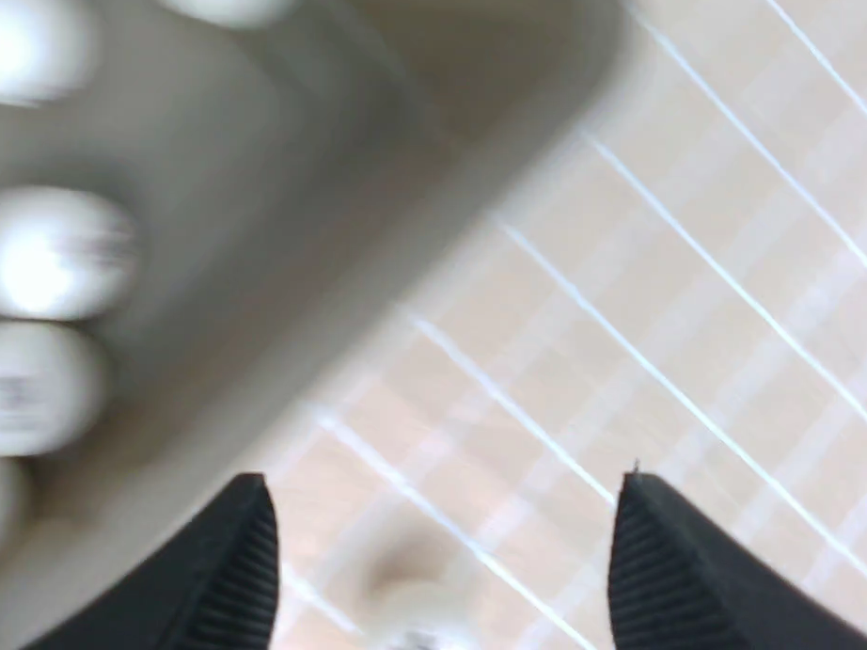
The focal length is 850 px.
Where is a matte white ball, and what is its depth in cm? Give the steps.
Location: (17, 375)
Edge pixels: (15, 322), (15, 455)
Span in pixels = 455 - 322 = 133 px
True span ≈ 4.0 cm
Depth = focal length · true span / span in pixels = 850 · 4.0 / 133 = 25.6 cm
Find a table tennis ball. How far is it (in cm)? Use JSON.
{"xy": [0, 32], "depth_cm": 23.9}
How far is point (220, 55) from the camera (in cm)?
30.1
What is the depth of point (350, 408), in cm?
30.3
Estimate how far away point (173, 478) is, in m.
0.208
